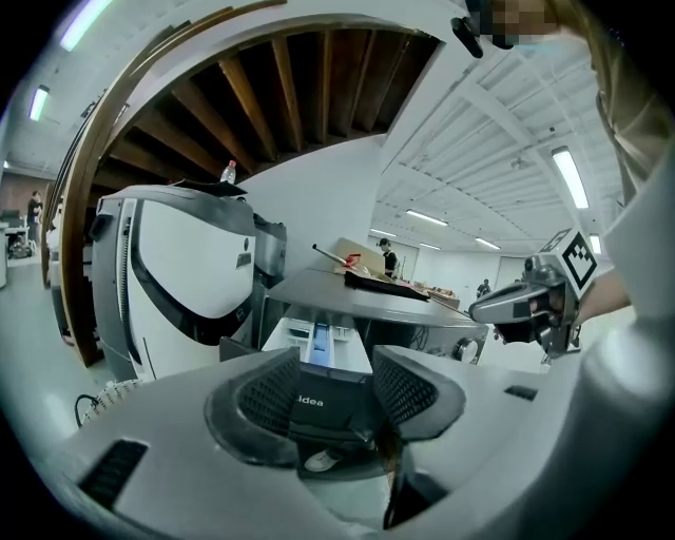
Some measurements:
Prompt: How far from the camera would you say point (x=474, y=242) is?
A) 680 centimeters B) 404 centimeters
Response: B) 404 centimeters

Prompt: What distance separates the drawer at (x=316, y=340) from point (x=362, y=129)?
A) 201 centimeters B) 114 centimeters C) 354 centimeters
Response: A) 201 centimeters

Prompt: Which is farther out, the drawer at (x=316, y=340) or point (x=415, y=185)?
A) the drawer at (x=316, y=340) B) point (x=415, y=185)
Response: B) point (x=415, y=185)

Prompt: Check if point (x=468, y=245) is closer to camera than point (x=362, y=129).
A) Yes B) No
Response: B) No

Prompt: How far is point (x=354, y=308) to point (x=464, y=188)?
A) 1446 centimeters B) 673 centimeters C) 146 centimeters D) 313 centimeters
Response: D) 313 centimeters

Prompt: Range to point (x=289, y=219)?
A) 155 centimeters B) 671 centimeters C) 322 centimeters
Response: A) 155 centimeters

